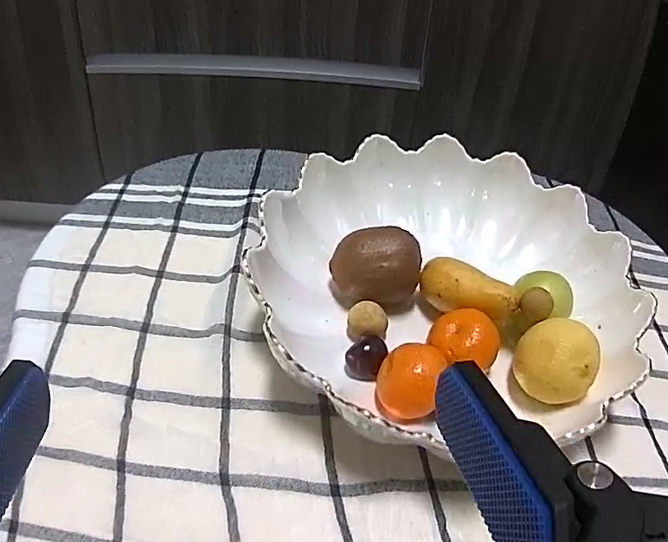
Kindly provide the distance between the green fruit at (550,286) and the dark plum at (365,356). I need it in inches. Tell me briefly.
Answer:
Estimated: 5.4in.
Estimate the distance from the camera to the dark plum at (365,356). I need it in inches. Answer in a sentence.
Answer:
It's 12.8in away.
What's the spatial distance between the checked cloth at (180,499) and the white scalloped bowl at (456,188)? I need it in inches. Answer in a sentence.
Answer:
I'd say 12.6in.
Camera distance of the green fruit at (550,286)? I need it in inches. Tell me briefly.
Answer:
Looks like 13.6in.
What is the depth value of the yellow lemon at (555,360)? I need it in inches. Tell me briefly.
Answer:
11.6in or so.
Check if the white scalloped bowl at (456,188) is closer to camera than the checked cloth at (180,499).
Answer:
no
